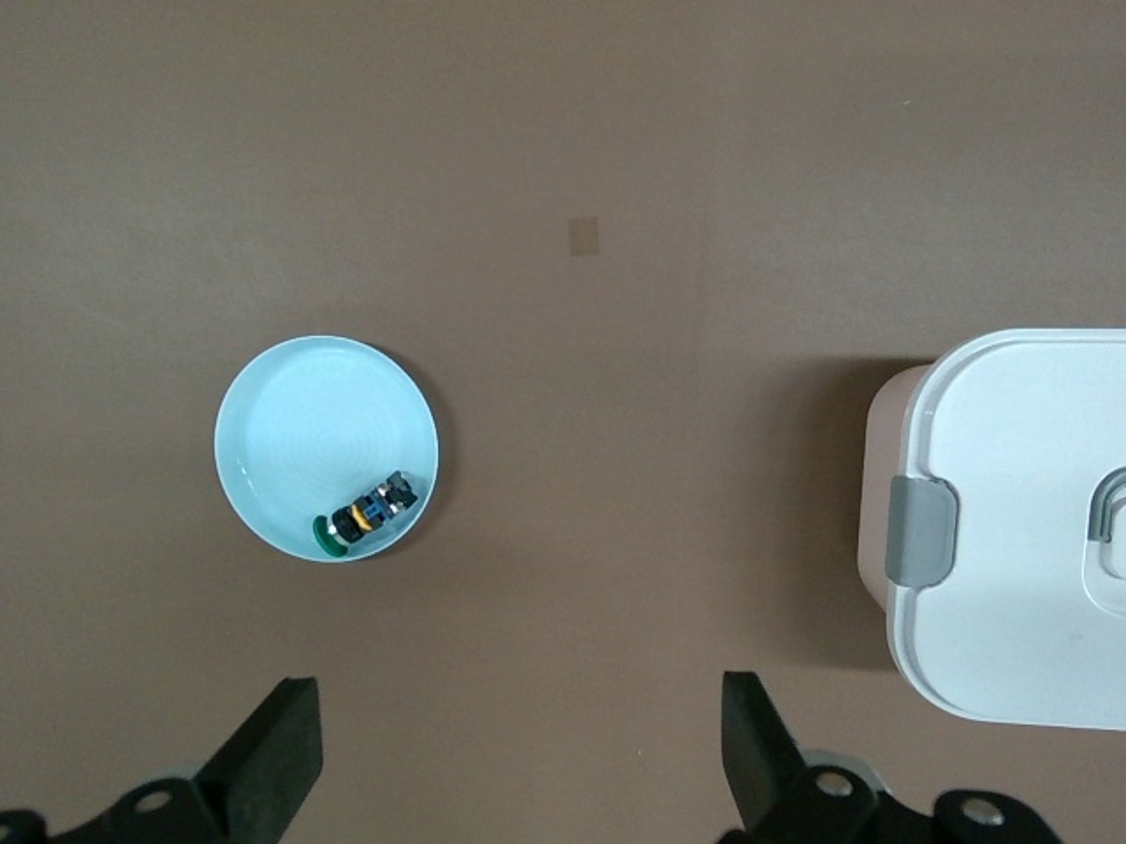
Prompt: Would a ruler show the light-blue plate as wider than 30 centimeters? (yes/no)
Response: No

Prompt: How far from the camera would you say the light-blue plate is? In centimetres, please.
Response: I'd estimate 55.9 centimeters.

